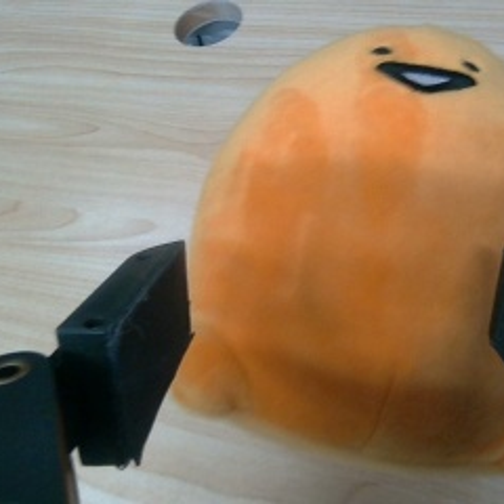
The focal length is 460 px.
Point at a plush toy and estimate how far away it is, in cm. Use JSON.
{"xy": [355, 263], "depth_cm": 11.1}
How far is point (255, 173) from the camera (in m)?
0.131
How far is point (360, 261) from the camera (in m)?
0.111
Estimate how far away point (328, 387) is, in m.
0.112
